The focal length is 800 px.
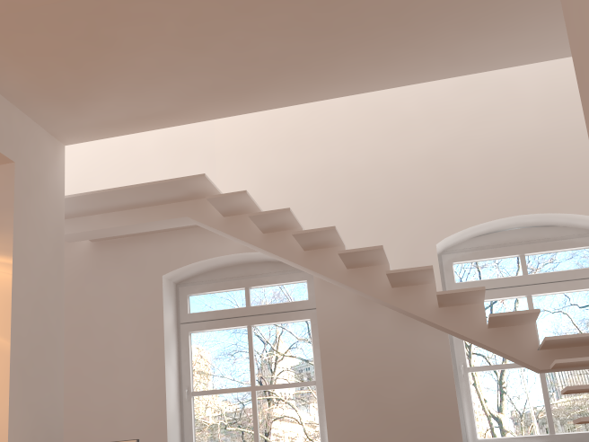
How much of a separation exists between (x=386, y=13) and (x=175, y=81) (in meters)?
1.41

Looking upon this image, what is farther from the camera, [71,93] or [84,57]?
[71,93]

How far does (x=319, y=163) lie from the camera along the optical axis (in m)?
6.76

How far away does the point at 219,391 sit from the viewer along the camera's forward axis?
6718 millimetres

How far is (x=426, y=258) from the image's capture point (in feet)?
20.8

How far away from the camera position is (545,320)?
8073mm

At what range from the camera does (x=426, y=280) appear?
18.1 ft

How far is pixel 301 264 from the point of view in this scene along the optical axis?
230 inches

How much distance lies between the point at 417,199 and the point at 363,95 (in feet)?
3.44

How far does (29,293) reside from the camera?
16.6 feet

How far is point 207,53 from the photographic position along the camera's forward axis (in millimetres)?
4819

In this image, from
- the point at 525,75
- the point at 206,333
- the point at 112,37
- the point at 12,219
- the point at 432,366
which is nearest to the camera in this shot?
the point at 112,37

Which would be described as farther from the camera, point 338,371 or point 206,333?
point 206,333

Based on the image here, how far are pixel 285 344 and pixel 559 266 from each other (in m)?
2.89

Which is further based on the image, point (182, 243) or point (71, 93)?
point (182, 243)

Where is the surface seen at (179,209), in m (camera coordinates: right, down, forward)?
(-0.90, -0.09, 6.16)

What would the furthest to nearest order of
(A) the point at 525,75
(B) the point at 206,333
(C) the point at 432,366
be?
1. (B) the point at 206,333
2. (A) the point at 525,75
3. (C) the point at 432,366

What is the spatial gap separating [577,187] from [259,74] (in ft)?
8.96

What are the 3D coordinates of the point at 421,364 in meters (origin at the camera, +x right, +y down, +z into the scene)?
(0.96, 1.09, 6.12)

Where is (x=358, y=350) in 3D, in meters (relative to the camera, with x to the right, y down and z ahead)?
(0.50, 1.01, 6.25)

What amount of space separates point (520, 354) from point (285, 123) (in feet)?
9.20

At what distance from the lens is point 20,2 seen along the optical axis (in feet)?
11.4

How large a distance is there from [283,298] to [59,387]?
369 centimetres
